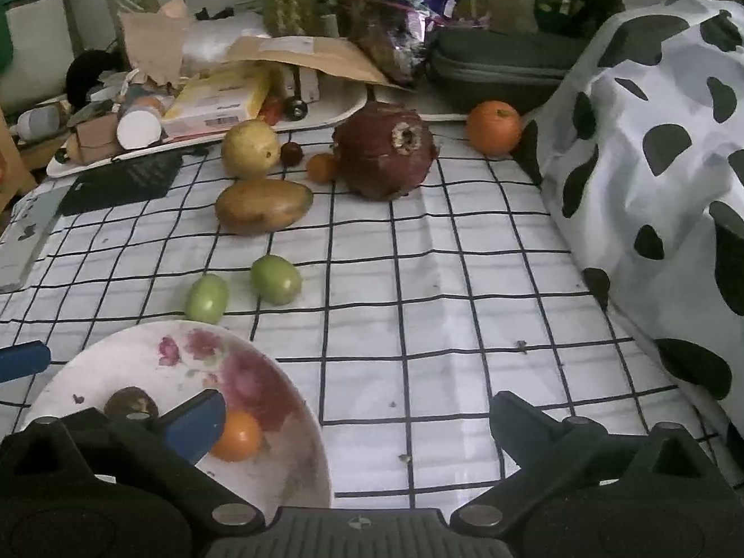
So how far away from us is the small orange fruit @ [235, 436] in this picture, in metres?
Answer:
0.186 metres
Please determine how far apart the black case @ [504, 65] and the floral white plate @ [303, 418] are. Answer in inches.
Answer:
13.3 inches
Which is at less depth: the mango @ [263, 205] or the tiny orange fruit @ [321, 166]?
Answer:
The mango
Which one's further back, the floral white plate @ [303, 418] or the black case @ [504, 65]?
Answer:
The black case
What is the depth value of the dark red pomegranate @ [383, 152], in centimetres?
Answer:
28.3 centimetres
